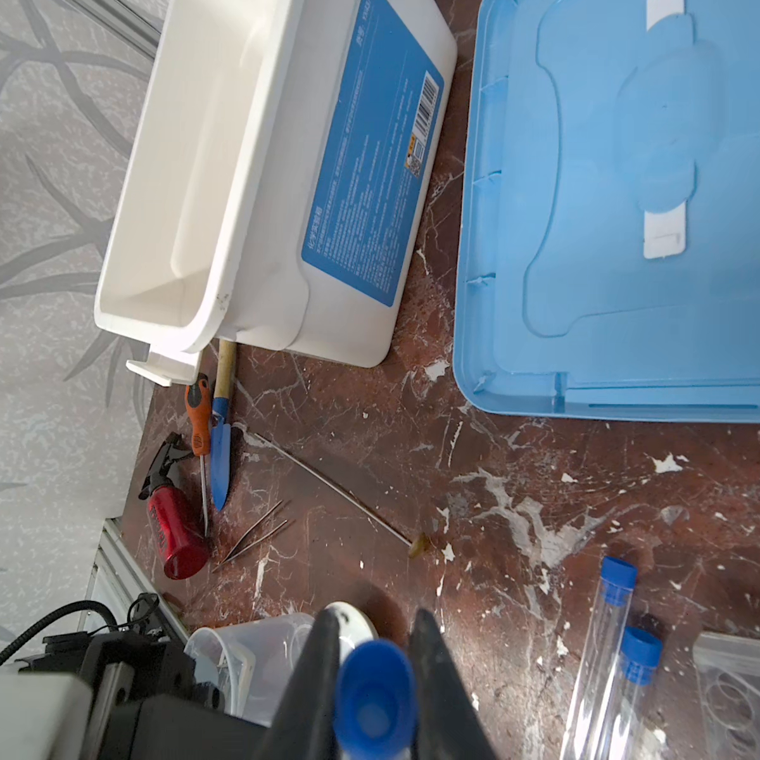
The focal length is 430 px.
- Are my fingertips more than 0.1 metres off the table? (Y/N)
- Y
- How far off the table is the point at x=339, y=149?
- It's 0.108 metres up.
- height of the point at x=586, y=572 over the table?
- Its height is 0.000 metres.
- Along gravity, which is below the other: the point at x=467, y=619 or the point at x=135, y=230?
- The point at x=467, y=619 is lower.
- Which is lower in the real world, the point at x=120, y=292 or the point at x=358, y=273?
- It's the point at x=358, y=273.
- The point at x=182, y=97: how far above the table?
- It's 0.147 metres up.
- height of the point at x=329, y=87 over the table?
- Its height is 0.127 metres.
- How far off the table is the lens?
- The camera is at 0.271 metres.
